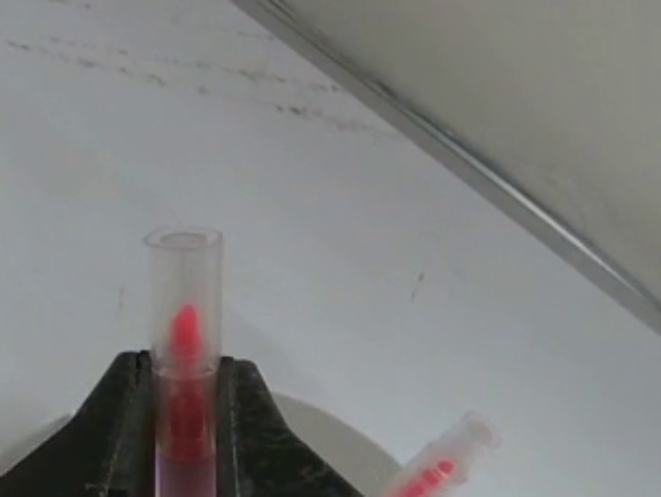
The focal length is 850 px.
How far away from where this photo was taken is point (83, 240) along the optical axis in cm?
32.5

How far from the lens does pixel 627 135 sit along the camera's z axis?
0.402m

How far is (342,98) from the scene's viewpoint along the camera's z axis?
415mm

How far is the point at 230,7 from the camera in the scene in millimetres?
417

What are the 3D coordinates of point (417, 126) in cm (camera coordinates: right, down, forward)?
(4.4, -6.2, 44.5)

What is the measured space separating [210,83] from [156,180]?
0.063 m

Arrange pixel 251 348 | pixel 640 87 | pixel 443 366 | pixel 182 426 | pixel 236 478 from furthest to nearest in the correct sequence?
pixel 640 87 > pixel 443 366 > pixel 251 348 > pixel 182 426 > pixel 236 478

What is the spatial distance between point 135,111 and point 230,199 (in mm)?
58

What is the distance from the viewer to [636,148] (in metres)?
0.404

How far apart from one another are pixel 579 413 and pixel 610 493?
3.5cm

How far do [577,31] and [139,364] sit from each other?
0.994 ft

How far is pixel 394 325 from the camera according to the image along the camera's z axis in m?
0.361

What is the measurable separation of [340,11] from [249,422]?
0.363 metres

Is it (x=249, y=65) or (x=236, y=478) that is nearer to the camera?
(x=236, y=478)

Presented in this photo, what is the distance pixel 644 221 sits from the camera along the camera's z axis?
42.7cm

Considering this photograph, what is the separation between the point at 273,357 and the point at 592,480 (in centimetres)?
14.4

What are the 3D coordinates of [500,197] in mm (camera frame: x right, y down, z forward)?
(82, -25, 431)

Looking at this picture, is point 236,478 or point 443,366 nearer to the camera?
point 236,478

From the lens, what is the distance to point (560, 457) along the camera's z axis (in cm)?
36.1

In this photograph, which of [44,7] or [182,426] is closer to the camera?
[182,426]

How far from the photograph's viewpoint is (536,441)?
360 millimetres

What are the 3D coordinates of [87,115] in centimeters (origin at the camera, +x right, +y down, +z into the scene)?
(-10.4, -5.7, 35.4)

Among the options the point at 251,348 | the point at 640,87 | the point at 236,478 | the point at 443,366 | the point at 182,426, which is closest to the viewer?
the point at 236,478
